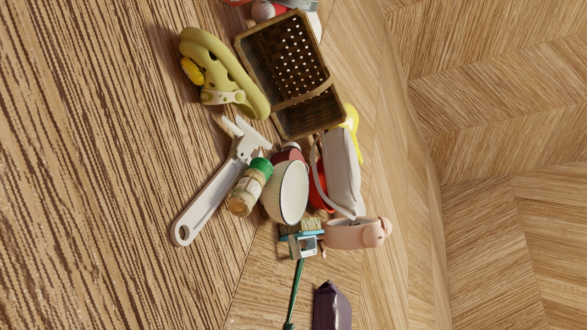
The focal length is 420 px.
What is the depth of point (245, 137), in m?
0.668
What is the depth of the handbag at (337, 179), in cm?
98.3
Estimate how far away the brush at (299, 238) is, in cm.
84.2
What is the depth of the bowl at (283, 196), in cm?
76.1
